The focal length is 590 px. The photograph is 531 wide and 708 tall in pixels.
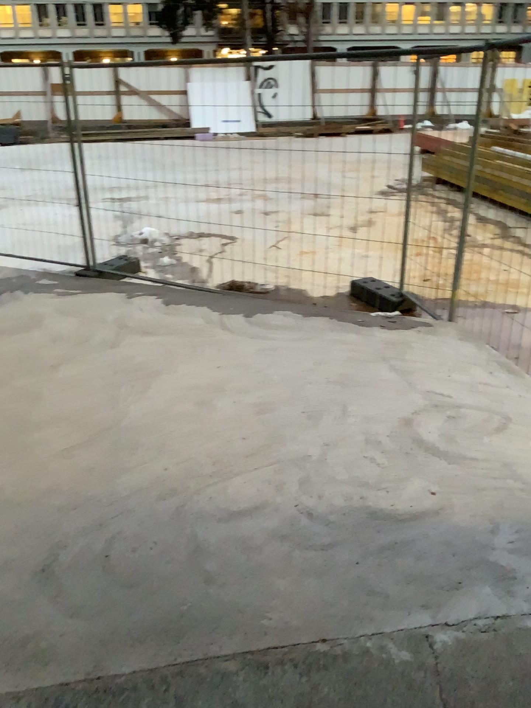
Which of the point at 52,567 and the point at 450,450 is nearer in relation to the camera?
the point at 52,567

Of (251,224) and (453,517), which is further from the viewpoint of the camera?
(251,224)

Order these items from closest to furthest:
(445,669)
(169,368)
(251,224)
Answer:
(445,669) < (169,368) < (251,224)

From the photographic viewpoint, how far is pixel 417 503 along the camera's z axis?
84.6 inches

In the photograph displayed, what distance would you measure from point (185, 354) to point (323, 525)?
185 centimetres

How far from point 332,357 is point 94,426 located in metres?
1.44

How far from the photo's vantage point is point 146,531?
2.05m

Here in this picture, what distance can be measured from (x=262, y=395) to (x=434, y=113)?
2.09m

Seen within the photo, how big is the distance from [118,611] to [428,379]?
205 cm

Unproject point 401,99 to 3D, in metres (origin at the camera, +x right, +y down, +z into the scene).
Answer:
(0.87, -1.58, 3.75)

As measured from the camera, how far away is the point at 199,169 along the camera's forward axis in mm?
4660

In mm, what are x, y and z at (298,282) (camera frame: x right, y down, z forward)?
(271, -506, 4625)

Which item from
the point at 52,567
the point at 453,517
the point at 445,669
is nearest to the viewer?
the point at 445,669

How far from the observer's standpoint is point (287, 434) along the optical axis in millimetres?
2666

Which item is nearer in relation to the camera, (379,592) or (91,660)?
(91,660)

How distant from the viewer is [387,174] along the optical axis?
3.94 meters

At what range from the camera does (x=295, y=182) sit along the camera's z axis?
169 inches

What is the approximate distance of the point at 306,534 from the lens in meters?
2.01

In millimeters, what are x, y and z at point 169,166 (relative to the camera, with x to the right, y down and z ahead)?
(-778, -1466, 4770)

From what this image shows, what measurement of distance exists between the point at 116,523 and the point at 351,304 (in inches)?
108

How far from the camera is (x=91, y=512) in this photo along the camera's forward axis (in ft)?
7.13

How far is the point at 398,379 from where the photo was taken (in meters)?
3.18

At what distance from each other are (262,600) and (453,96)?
3078 mm
